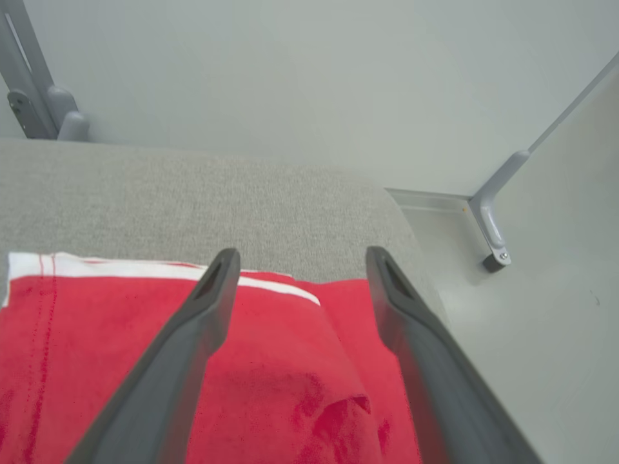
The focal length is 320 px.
Question: Camera distance of pixel (500, 62)? No need to be exact.
Answer: 55 cm.

Question: Compute the depth of pixel (453, 278) in camera coordinates. No need to be exact.
Answer: 88 cm.

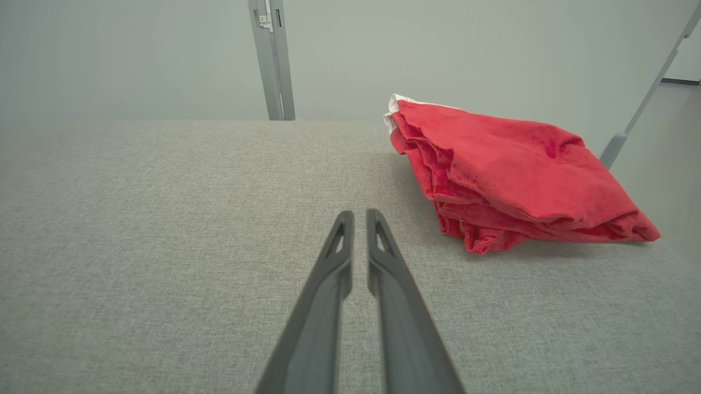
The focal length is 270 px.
Question: Camera distance of the garment at (509, 175)? No need to be exact.
Answer: 19 cm.

Question: Compute the depth of pixel (258, 148) in camera coordinates. No need to be exact.
Answer: 34 cm.

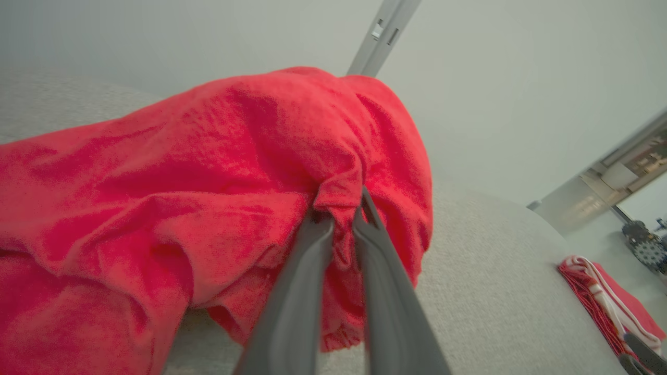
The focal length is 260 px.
Question: Camera distance of pixel (599, 36)? No need to be exact.
Answer: 56 cm.

Question: Compute the depth of pixel (131, 27) in camera coordinates. No need to be exact.
Answer: 41 cm.

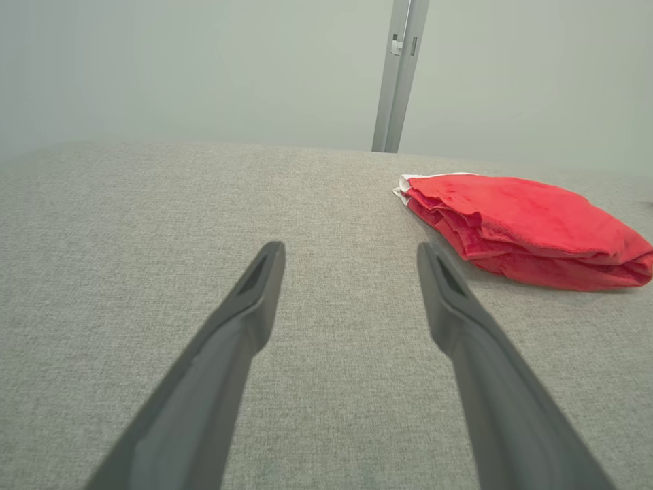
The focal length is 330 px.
Question: Camera distance of the folded red garment at (531, 224)? No need to be exact.
Answer: 23 cm.

Question: Compute the depth of pixel (181, 341) in camera coordinates. No need to be exact.
Answer: 20 cm.

